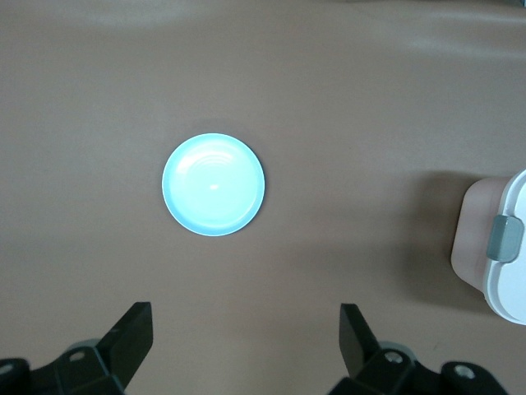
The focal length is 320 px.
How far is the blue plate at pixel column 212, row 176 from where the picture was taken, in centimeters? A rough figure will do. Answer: Close to 59 cm.
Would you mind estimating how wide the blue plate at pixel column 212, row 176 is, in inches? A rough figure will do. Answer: roughly 7 in
